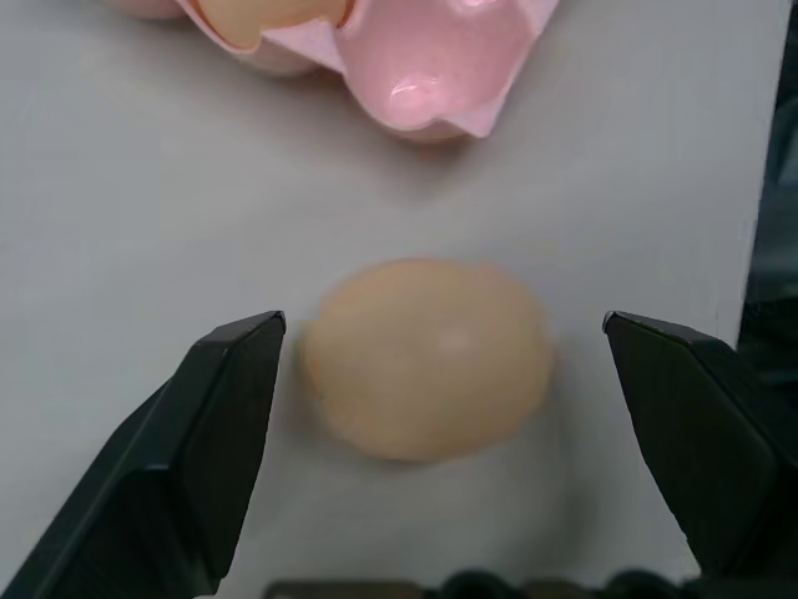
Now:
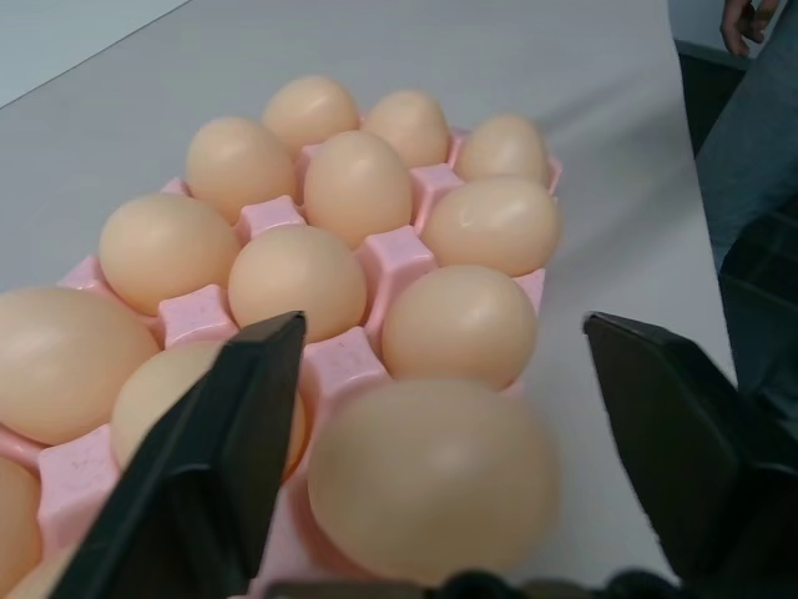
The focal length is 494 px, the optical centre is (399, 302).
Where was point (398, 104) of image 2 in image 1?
out of view
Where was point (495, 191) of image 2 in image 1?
out of view
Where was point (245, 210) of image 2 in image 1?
out of view
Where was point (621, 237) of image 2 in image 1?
out of view
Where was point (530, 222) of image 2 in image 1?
out of view
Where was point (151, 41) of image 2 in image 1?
out of view
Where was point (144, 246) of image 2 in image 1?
out of view
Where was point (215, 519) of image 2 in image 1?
on the gripper
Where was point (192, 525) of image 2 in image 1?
on the gripper
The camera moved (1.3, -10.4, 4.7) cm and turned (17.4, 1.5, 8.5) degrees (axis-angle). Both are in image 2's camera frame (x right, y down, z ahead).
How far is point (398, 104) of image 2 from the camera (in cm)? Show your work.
In image 1: out of view, so can't triangulate
Depth ≈ 20.8 cm
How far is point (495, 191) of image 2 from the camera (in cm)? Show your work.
In image 1: out of view, so can't triangulate
Depth ≈ 16.4 cm
